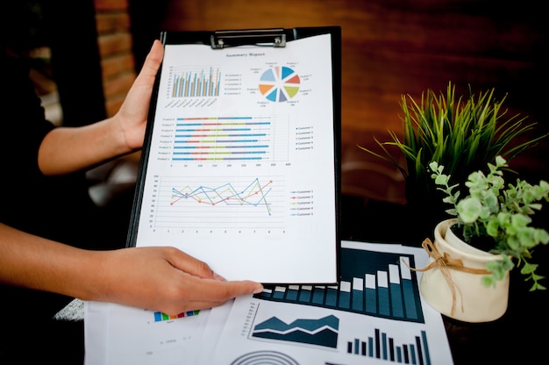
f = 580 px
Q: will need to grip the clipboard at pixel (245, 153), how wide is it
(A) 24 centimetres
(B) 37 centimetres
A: (A)
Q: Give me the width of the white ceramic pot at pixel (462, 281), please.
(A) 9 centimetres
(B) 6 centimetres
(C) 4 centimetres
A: (A)
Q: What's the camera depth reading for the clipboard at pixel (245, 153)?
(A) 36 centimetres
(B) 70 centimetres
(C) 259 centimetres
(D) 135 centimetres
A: (B)
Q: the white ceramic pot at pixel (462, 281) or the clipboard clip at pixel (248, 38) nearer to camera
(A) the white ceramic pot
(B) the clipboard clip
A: (A)
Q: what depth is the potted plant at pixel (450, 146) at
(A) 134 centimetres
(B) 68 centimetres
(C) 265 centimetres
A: (B)
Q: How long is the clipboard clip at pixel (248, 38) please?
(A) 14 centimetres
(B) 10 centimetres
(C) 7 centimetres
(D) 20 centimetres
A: (B)
